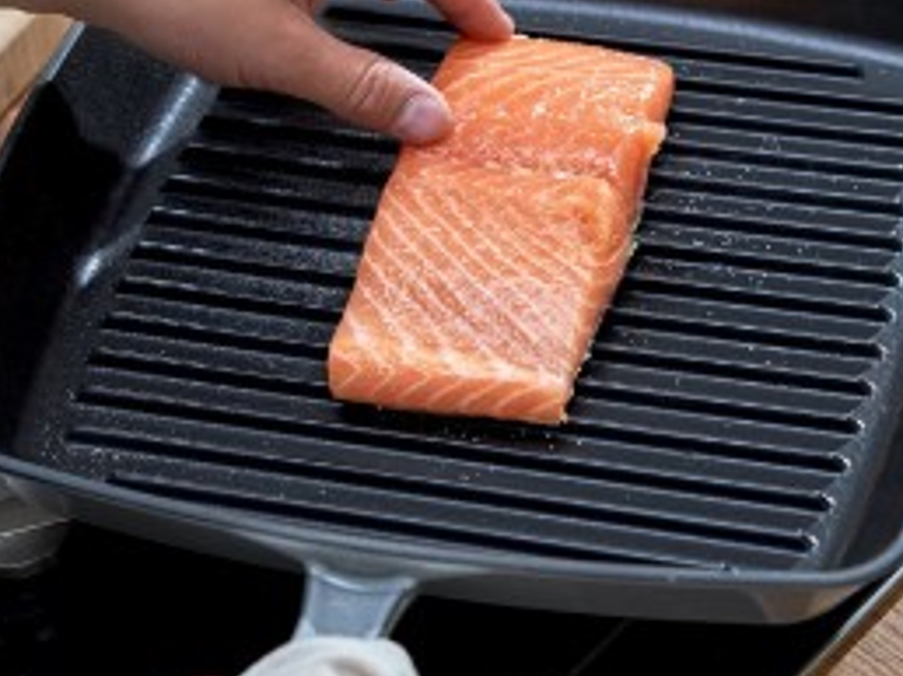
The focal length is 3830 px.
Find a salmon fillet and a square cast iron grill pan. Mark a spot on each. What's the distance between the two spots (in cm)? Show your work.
Salmon fillet: at (505, 232), depth ~ 109.5 cm
Square cast iron grill pan: at (698, 345), depth ~ 108.5 cm
Offset in the image plane ~ 6.3 cm
Depth offset = 109.5 - 108.5 = 1.0 cm
Total distance = sqrt(offset in the image plane**2 + depth offset**2) = sqrt(6.3**2 + 1.0**2) = 6.4 cm
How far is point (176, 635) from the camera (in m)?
1.068
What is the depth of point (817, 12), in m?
1.172
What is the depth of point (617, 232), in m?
1.093
